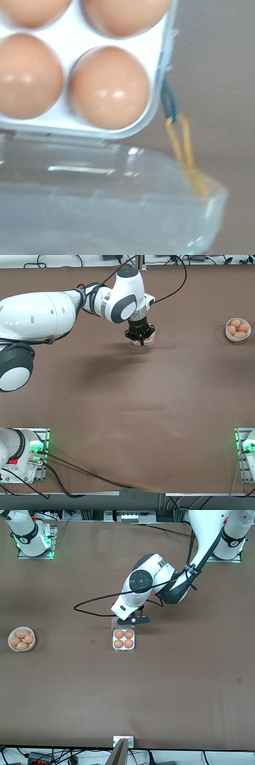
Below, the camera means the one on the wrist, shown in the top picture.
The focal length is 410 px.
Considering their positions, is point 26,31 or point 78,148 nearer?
point 26,31

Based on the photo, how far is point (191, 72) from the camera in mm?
264

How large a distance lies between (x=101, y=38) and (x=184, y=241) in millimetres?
112

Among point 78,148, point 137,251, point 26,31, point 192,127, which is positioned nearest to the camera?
point 137,251

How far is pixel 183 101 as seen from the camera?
267 millimetres

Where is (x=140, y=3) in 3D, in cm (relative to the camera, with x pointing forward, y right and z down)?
(19.4, 0.5, -5.6)

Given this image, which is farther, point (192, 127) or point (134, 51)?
point (192, 127)

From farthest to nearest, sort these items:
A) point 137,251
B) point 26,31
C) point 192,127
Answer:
1. point 192,127
2. point 26,31
3. point 137,251

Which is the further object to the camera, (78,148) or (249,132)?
(249,132)

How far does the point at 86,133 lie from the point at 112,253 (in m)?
0.086

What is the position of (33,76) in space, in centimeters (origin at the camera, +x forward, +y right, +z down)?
(19.5, -4.6, -2.4)

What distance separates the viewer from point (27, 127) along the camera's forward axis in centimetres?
21.0

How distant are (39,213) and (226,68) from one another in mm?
172

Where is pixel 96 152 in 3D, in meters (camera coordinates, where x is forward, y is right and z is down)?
(0.245, -0.019, 0.015)

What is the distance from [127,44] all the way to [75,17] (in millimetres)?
31

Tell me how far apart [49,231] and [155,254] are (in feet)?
0.144

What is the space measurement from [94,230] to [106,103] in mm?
74

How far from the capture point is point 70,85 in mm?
208

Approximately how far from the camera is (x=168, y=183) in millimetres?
244

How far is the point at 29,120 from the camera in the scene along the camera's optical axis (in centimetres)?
20.7

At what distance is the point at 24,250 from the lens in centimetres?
13.7

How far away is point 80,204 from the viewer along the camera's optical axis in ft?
0.478

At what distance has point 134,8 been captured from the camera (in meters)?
0.195
